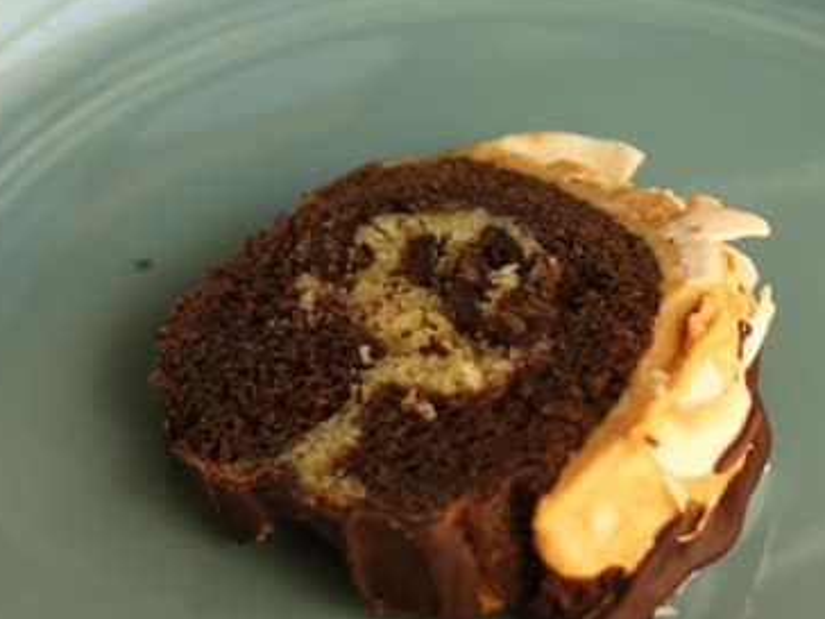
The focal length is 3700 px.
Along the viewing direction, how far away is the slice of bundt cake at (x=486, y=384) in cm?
around 46.5 centimetres

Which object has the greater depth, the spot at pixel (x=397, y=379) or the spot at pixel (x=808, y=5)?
the spot at pixel (x=808, y=5)

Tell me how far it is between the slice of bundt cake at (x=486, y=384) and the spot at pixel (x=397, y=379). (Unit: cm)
around 1.2 centimetres

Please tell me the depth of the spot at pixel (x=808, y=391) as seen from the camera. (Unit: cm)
around 49.1 centimetres

